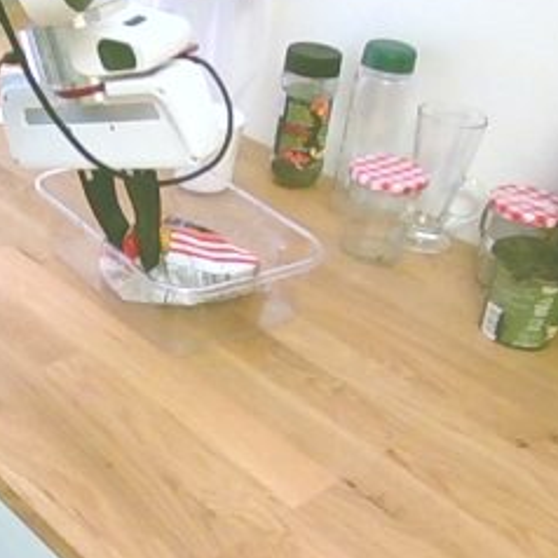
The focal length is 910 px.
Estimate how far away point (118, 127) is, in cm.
71.7
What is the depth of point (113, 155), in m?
0.736
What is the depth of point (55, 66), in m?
0.681
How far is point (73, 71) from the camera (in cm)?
67.9
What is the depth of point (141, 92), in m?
0.683
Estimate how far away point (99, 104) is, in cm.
71.6
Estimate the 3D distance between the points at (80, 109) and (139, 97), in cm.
6.2
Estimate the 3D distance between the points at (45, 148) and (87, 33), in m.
0.132
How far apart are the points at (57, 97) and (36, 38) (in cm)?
6.2
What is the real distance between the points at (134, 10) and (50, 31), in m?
0.069
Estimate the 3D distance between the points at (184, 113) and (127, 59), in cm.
5.5
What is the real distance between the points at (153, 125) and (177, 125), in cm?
2.3
